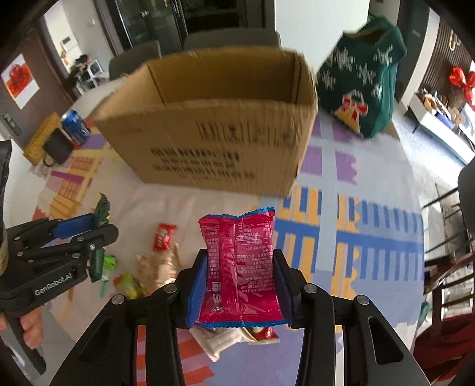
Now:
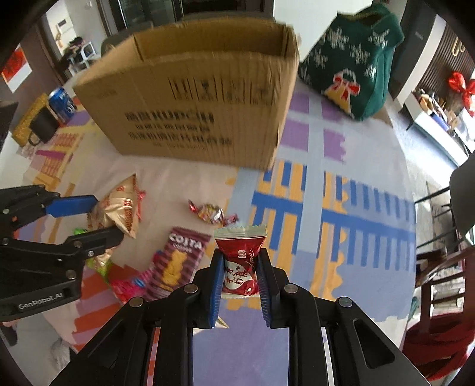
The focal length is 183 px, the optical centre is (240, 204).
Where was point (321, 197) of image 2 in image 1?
[336, 219]
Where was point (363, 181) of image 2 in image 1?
[373, 200]
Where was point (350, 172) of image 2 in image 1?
[361, 193]
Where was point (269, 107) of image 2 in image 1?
[291, 148]
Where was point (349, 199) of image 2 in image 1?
[361, 218]
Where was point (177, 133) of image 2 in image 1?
[203, 168]
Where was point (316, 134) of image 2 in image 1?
[328, 157]
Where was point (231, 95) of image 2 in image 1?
[256, 138]
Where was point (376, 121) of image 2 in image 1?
[384, 136]
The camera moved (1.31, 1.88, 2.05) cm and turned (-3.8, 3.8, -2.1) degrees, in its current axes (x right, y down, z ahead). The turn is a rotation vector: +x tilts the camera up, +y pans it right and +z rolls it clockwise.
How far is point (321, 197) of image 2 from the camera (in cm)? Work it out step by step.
Same point in image 1: (336, 219)
Lens distortion: too large to triangulate
Depth ≈ 21.3 cm
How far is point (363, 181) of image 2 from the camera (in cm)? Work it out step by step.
Same point in image 1: (373, 200)
Lens distortion: too large to triangulate
Depth ≈ 22.2 cm
